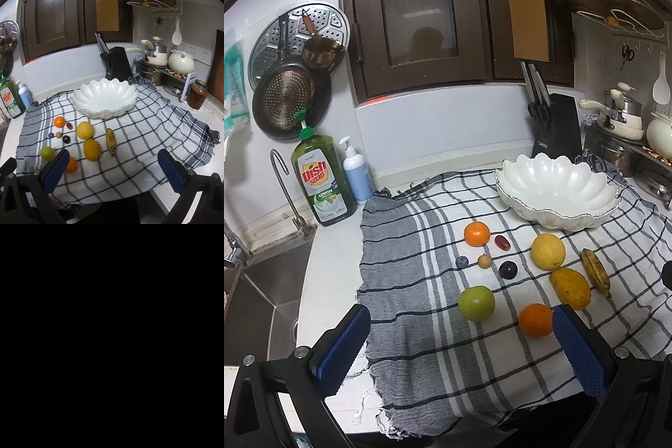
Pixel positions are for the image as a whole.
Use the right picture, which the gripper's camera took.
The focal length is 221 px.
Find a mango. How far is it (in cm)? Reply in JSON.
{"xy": [569, 289], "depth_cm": 27.5}
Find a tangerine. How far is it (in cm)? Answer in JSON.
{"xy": [476, 233], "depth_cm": 37.9}
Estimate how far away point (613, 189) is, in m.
0.402
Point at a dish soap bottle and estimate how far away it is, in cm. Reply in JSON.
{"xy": [323, 178], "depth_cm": 41.7}
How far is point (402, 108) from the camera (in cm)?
48.2
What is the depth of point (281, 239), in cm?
49.6
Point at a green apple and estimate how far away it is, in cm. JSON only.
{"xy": [476, 304], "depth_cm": 26.7}
